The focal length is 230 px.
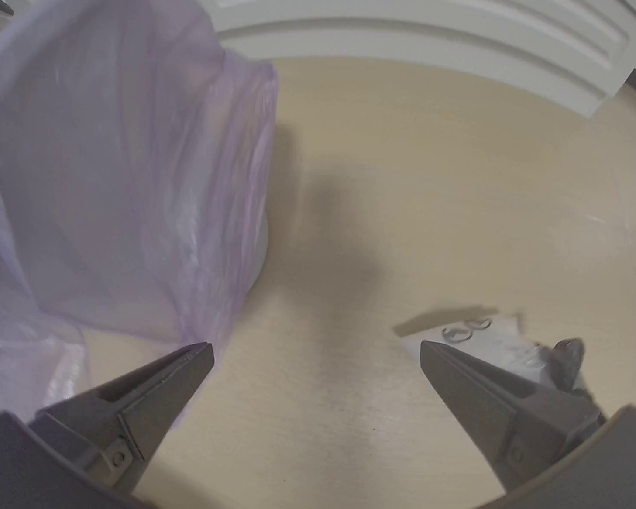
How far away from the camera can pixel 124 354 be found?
0.771ft

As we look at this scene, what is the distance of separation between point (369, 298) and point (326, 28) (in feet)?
1.400

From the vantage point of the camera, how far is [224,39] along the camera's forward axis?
1.009 feet

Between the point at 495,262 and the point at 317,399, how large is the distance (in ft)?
0.764

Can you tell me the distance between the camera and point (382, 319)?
0.215m

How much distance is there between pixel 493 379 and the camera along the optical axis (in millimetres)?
56

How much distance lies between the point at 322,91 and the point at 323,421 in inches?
17.17

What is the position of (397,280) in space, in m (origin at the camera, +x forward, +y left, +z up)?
(0.223, -0.081, -0.026)

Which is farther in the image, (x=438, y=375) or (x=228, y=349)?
(x=228, y=349)

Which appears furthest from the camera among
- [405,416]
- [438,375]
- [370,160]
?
[370,160]

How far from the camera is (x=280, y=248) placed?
0.250 metres

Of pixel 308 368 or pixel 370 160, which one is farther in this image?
pixel 370 160

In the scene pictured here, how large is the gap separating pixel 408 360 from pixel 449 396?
0.141 m

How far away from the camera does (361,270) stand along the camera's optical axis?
0.231 meters

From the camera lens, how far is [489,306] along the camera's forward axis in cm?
20.1

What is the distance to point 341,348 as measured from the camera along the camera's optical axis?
0.700ft

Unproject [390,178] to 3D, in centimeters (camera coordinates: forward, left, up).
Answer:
(25.2, -8.6, 8.8)

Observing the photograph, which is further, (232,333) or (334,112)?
(334,112)

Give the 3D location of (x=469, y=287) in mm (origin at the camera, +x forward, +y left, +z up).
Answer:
(210, -157, -36)

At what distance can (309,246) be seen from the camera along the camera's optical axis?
0.245m

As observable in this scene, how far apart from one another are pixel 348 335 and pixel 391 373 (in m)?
0.056

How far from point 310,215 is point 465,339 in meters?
0.197

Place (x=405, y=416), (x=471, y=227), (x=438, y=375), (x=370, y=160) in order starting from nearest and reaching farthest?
(x=438, y=375) < (x=405, y=416) < (x=471, y=227) < (x=370, y=160)
